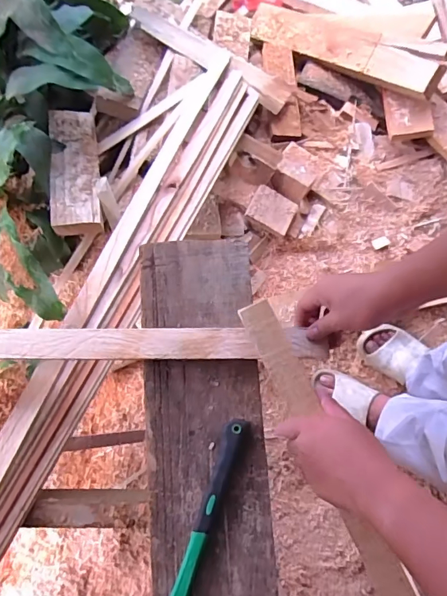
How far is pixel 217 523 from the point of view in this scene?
0.552 m

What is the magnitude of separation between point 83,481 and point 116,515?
0.467m

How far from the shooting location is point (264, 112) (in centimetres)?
129.6

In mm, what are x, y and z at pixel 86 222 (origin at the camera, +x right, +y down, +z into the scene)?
(-328, -182, 1071)

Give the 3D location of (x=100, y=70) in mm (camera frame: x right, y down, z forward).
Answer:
(-295, -544, 1066)

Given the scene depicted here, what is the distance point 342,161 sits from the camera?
4.230ft

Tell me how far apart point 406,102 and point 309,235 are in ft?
1.519

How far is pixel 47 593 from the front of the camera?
3.055 feet

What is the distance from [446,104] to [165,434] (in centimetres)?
127.8

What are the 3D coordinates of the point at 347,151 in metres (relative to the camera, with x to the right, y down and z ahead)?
(0.362, -0.427, 1.301)

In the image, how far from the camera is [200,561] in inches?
21.41

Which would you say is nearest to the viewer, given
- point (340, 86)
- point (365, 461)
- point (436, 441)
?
point (365, 461)

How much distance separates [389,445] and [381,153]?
2.698ft

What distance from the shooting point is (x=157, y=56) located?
1.266 m

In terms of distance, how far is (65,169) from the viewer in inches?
44.06

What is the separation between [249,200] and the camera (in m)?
1.197

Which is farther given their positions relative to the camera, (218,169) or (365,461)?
(218,169)

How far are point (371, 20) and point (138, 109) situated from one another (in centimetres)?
75.9

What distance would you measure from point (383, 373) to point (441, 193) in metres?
0.551

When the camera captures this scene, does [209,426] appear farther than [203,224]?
No

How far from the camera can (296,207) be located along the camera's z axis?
48.07 inches

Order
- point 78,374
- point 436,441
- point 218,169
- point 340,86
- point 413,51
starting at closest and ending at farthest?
point 78,374, point 436,441, point 218,169, point 413,51, point 340,86

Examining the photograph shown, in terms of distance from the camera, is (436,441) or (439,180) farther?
(439,180)
